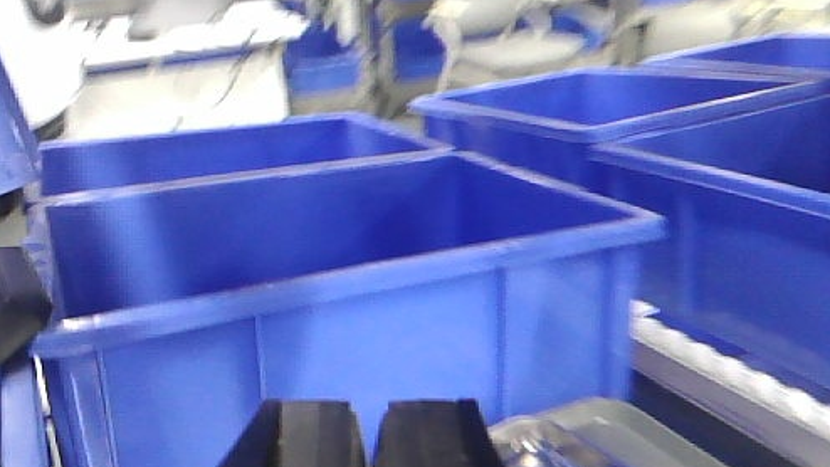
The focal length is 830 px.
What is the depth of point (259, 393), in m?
0.590
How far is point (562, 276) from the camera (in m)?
0.668
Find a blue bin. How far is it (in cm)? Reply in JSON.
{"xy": [432, 276], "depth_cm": 60.6}
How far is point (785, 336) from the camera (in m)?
0.750
